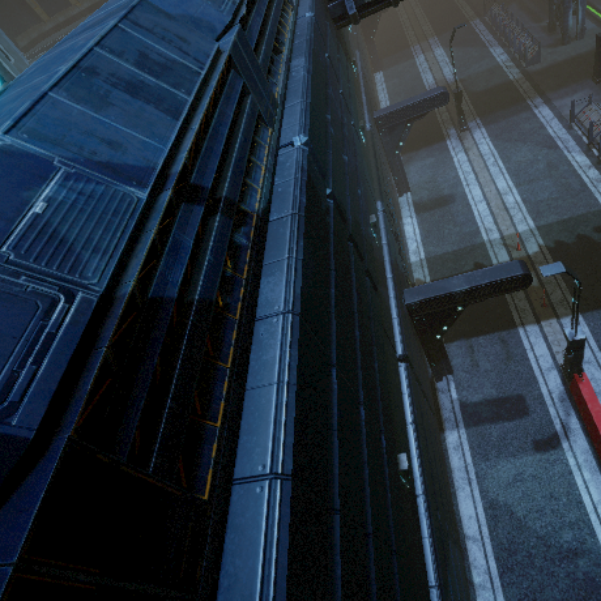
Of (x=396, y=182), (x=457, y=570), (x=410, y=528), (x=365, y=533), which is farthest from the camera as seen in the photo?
(x=396, y=182)

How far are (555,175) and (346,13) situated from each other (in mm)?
12981

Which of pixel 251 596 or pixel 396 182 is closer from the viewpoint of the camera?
pixel 251 596

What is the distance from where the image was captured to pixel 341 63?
13.0 metres

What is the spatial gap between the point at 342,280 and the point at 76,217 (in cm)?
370

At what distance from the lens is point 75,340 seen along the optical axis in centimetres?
230

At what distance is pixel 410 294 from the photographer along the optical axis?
12.4 meters

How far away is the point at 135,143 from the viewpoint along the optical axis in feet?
11.3

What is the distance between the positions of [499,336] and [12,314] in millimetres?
16308

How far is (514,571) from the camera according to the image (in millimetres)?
11052

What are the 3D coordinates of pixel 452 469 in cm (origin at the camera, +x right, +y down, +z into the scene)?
(511, 563, 1341)

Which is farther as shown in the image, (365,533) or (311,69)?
(311,69)

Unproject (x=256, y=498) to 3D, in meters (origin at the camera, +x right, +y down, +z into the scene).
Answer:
(-0.28, 1.35, 2.86)

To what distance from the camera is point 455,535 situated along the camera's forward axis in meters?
9.90

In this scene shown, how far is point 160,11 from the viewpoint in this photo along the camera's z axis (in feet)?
16.5

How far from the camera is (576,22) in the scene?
25.3 metres

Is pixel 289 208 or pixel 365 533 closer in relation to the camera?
pixel 365 533

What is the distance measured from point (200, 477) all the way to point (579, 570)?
12.7 m

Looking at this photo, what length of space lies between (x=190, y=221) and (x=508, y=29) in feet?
112

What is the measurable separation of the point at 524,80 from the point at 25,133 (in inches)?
1208

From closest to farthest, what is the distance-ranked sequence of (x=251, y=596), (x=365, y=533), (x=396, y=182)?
1. (x=251, y=596)
2. (x=365, y=533)
3. (x=396, y=182)

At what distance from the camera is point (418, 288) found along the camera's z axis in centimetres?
1245

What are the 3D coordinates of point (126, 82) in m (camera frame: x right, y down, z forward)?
(-1.51, -1.91, 3.87)
